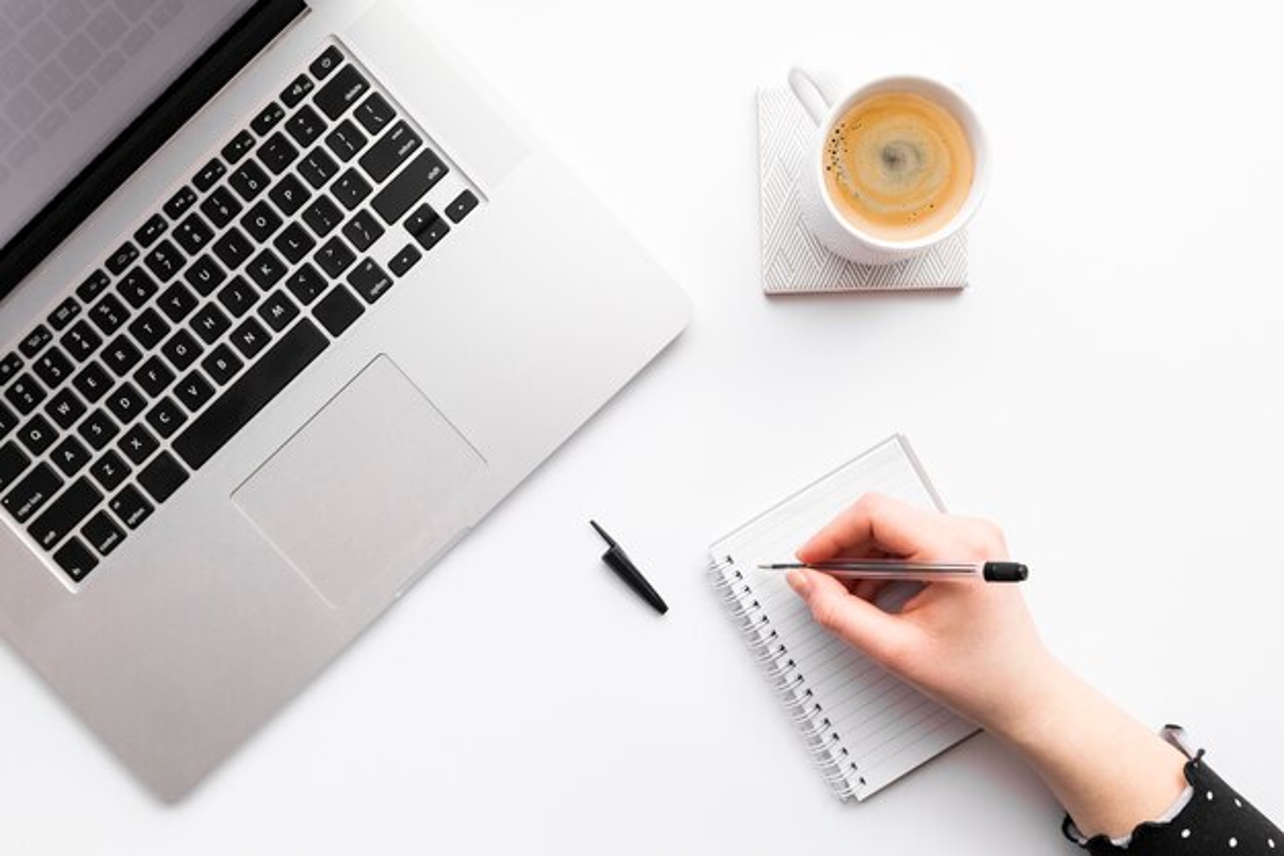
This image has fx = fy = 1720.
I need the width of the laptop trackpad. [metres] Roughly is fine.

I'd estimate 0.10 metres.

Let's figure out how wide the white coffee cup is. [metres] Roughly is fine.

That'd be about 0.09 metres.

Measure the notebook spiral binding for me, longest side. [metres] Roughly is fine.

It comes to about 0.14 metres.

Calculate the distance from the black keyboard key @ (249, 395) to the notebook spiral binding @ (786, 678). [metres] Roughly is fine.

0.30 metres

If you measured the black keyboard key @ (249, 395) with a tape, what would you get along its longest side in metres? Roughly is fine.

0.09 metres, roughly.

